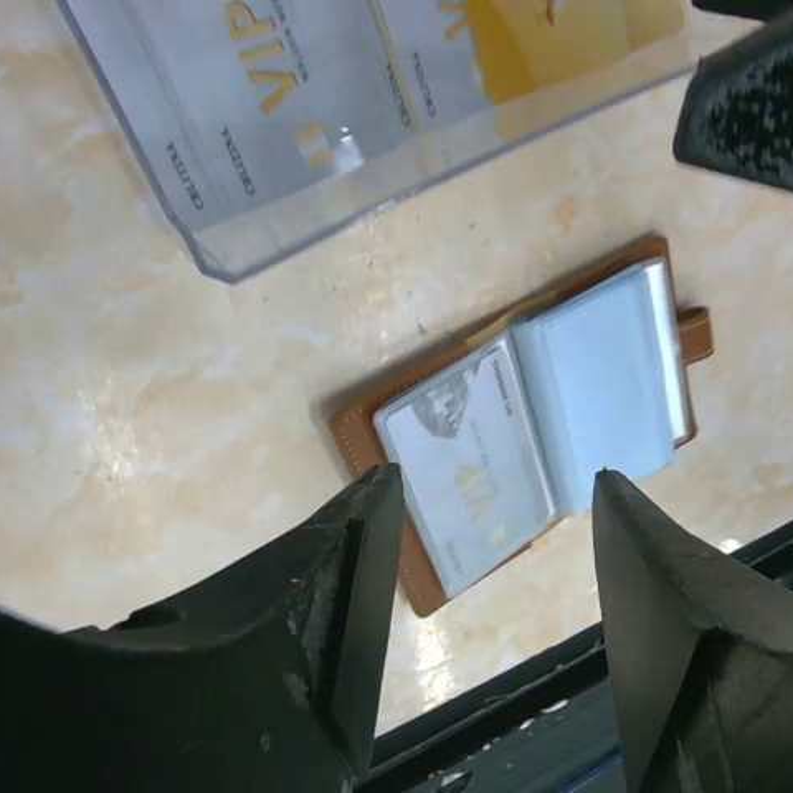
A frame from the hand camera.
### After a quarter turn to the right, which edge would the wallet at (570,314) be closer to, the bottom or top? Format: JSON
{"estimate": "bottom"}

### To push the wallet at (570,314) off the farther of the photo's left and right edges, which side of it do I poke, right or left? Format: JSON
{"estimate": "right"}

